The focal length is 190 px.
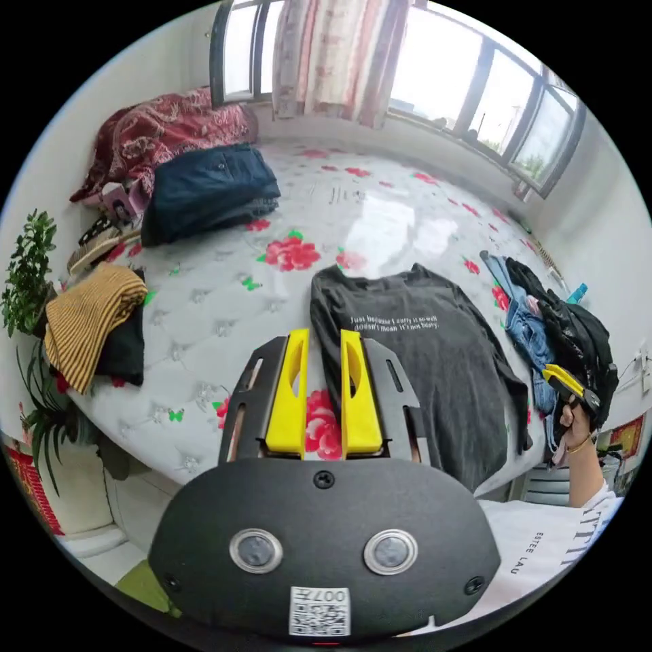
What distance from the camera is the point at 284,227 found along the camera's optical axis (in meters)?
0.520

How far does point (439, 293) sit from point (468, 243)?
431 mm

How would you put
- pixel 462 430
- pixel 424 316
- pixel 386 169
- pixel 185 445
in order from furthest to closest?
pixel 386 169 → pixel 424 316 → pixel 462 430 → pixel 185 445

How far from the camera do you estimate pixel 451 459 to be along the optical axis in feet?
0.898

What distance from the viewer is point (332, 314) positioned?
0.381 meters

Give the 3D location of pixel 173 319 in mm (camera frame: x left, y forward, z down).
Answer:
(351, 352, -26)

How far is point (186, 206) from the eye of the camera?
0.346m

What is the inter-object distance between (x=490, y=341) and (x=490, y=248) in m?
0.583

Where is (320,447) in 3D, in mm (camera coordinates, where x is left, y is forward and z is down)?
(11, 281, 192)

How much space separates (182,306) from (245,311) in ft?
0.549

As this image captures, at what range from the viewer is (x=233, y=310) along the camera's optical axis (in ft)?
1.243

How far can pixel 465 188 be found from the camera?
3.572 ft

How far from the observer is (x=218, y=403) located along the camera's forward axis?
11.56 inches

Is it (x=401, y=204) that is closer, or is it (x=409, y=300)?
(x=409, y=300)

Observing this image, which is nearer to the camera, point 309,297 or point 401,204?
point 309,297

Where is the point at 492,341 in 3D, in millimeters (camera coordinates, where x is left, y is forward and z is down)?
(-454, 407, 30)

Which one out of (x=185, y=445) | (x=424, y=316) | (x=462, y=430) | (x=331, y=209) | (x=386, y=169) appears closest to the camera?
(x=185, y=445)

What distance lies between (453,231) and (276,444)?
93.4 cm

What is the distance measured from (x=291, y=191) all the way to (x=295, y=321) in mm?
609

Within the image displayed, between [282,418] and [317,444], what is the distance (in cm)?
26.3

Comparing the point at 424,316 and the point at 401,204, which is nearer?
the point at 424,316

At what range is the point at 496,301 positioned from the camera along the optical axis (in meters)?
0.494

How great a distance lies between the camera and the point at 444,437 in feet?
0.960
